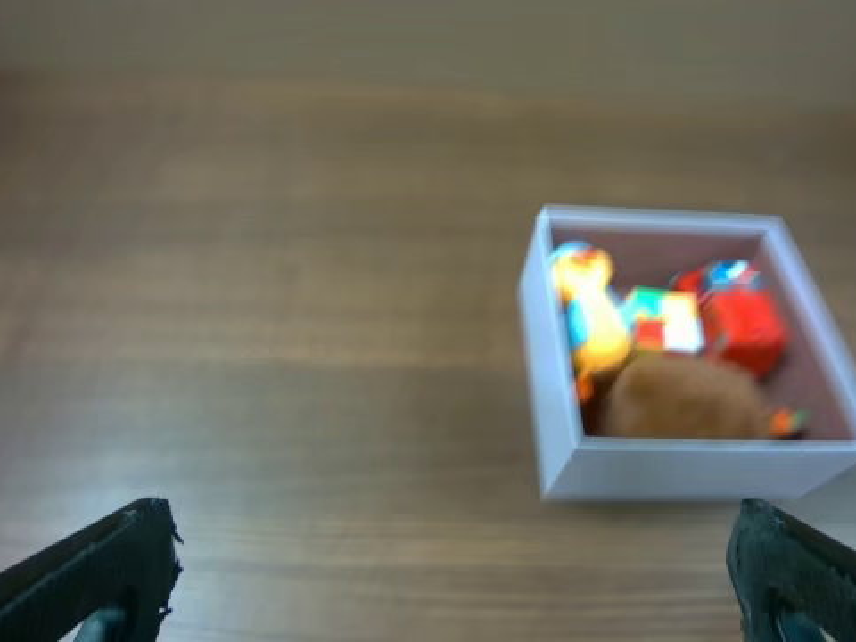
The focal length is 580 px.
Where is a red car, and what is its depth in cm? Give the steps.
Position in the image: (746, 332)
Opposite edges: (708, 266), (764, 375)
Size in pixels = √((764 - 708)² + (375 - 266)²) = 123 px
Physical size ≈ 9.2 cm
Distance = focal length × physical size / size in pixels = 580 × 9.2 / 123 = 43.4 cm
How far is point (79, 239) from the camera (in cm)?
50.3
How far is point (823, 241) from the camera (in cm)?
56.9
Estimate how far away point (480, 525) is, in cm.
38.7
